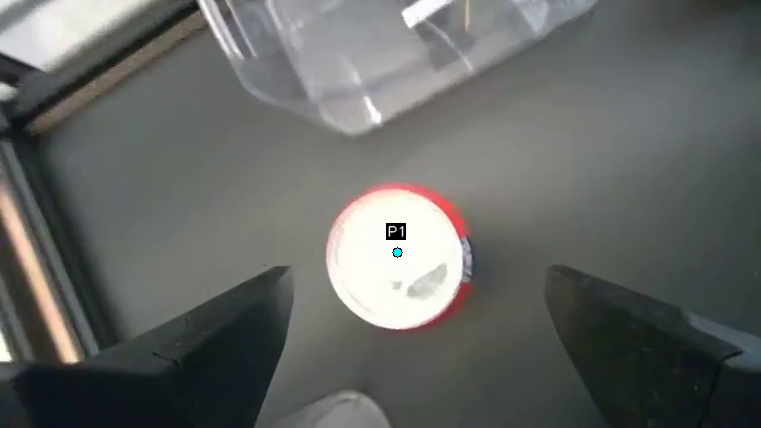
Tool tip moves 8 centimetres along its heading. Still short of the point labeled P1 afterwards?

No

